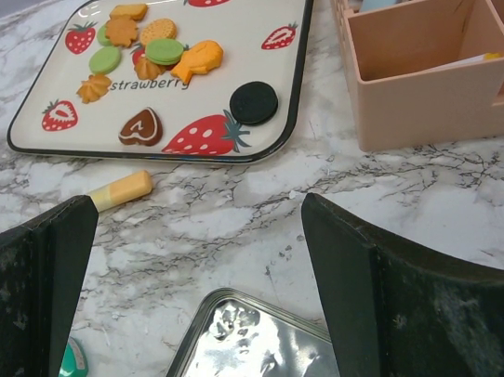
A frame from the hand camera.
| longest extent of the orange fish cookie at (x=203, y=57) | 6.2 cm |
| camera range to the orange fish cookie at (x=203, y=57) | 39.0 cm |
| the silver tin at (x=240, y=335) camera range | 25.9 cm |
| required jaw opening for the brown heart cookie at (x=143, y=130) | 4.5 cm |
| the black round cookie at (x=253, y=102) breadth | 4.6 cm |
